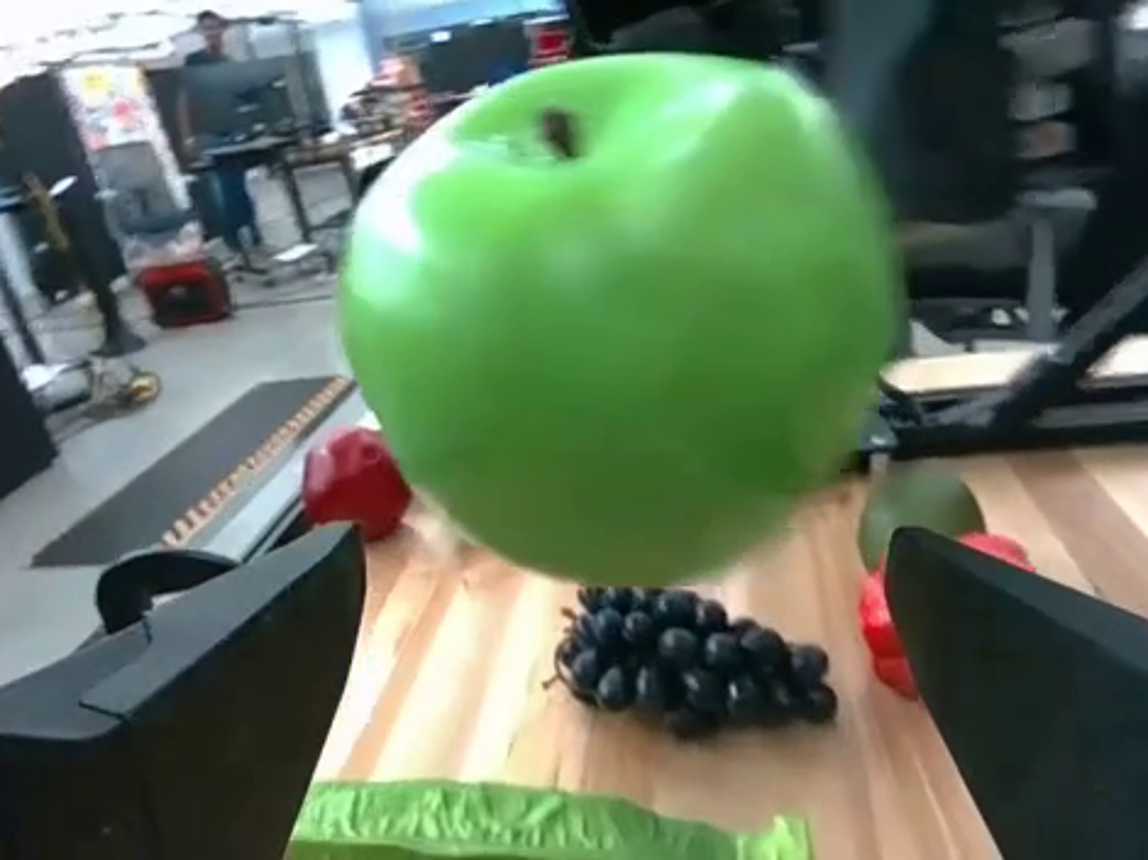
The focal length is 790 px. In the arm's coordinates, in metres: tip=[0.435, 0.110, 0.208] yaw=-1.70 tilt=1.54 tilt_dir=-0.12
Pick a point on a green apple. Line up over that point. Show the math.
Green apple: pixel (619, 301)
Going straight down, the gripper lands at: (644, 564)
Gap right in the image ≈ 0.002 m
Gap up in the image ≈ -0.018 m (measured in the arm's xy plane; from this camera angle, the point appears above the landing spot)
Image right, in the arm's axes = (cos(yaw), sin(yaw)) = (cos(-1.70), sin(-1.70)) = (-0.129, -0.992)
Image up, in the arm's axes = (-sin(yaw), cos(yaw)) = (0.992, -0.129)
Move = gap right · image right + gap up · image up = 0.002 · (-0.129, -0.992) + (-0.018) · (0.992, -0.129) = (-0.018, 0.000) m
New position = tip + move = (0.435, 0.110) + (-0.018, 0.000) = (0.417, 0.110) m
Distance to move = √((-0.018)² + 0.000²) = 0.018 m
Already lined up (within 0.02 m)? 0.018 < 0.02, so yes
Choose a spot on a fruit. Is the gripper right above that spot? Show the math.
Fruit: pixel (922, 497)
Going straight down, the gripper lands at: (644, 564)
Gap right in the image ≈ 0.145 m
Gap up in the image ≈ 0.273 m
Image right, in the arm's axes = (cos(yaw), sin(yaw)) = (cos(-1.70), sin(-1.70)) = (-0.129, -0.992)
Image up, in the arm's axes = (-sin(yaw), cos(yaw)) = (0.992, -0.129)
Move = gap right · image right + gap up · image up = 0.145 · (-0.129, -0.992) + 0.273 · (0.992, -0.129) = (0.252, -0.179) m
New position = tip + move = (0.435, 0.110) + (0.252, -0.179) = (0.687, -0.069) m
Distance to move = √(0.252² + (-0.179)²) = 0.309 m
Lined up (within 0.02 m)? 0.309 ≥ 0.02, so no
